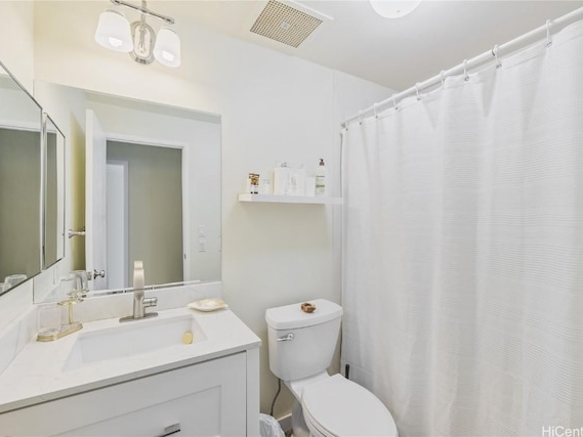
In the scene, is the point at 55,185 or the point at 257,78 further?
the point at 257,78

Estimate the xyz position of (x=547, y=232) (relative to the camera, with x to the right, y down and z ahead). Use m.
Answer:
(0.86, 0.05, 0.91)

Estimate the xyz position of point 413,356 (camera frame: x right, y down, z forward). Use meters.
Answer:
(0.59, 0.67, 1.33)

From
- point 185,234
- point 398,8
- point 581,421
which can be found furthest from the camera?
point 185,234

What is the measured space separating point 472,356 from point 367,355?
0.62 m

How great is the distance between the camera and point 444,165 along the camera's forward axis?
1.21m

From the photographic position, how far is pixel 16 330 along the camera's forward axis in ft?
3.03

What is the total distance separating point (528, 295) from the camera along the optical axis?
973mm

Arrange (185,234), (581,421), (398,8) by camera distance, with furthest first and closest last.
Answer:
(185,234), (398,8), (581,421)

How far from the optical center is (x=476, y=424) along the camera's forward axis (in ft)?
3.68

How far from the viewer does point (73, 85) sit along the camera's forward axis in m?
1.20

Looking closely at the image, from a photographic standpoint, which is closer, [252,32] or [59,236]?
[59,236]

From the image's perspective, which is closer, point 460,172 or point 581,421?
point 581,421

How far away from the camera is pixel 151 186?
4.48 ft

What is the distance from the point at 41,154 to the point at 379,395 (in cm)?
191

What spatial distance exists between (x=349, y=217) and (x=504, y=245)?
0.86 metres

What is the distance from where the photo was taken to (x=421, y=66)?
1.80 m

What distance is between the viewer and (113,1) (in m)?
1.13

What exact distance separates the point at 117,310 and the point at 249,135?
3.52ft

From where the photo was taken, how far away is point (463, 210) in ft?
3.84

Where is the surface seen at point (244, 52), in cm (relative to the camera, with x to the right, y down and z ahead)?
(-26, -93, 156)

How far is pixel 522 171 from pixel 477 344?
27.8 inches

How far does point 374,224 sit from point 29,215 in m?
1.49
